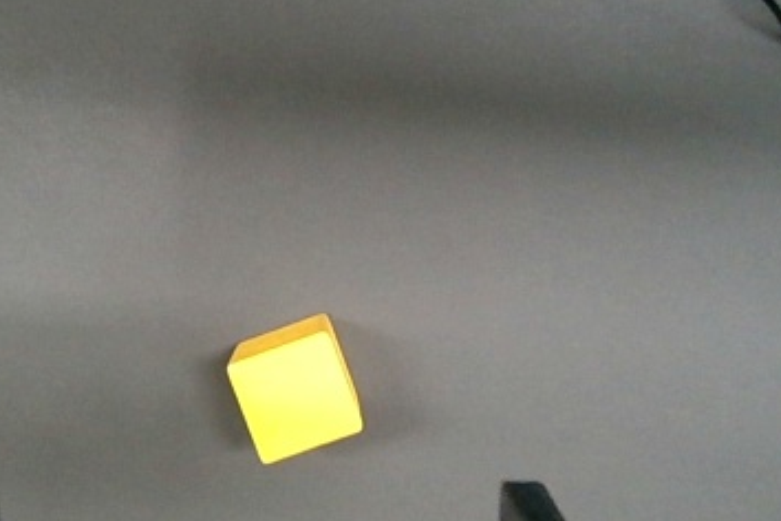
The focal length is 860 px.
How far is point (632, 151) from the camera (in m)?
0.433
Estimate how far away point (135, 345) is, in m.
0.444
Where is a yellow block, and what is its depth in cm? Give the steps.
Position in the image: (290, 374)
Opposite edges: (242, 407), (346, 371)
Apparent size = sqrt((346 - 242)**2 + (407 - 371)**2) = 110 px
Actual size ~ 5.1 cm
Distance from the camera = focal length * actual size / apparent size = 860 * 5.1 / 110 = 39.9 cm
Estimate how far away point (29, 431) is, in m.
0.448
